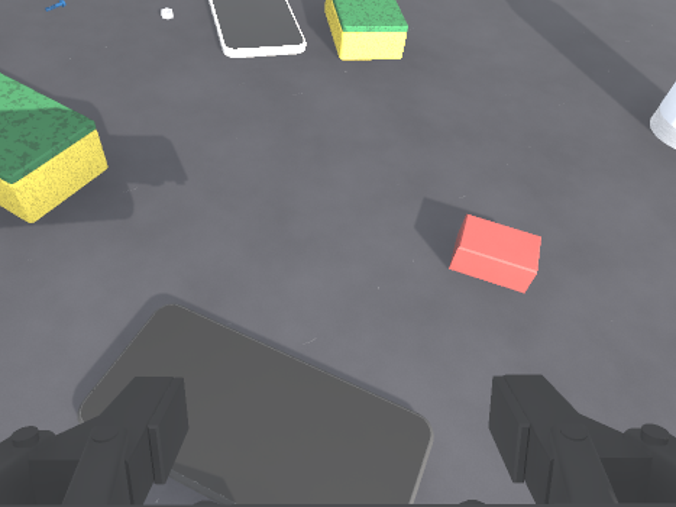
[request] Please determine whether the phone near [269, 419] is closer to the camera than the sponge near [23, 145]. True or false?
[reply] True
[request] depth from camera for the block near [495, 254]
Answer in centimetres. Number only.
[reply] 31.0
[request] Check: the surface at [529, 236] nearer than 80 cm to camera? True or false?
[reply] True
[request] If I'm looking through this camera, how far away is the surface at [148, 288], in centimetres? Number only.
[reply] 29.6
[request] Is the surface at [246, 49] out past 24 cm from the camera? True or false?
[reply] True
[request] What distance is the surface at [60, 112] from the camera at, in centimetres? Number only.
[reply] 32.2
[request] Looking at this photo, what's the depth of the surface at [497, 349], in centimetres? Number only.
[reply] 29.5
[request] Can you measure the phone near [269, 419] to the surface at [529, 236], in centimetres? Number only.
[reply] 18.4
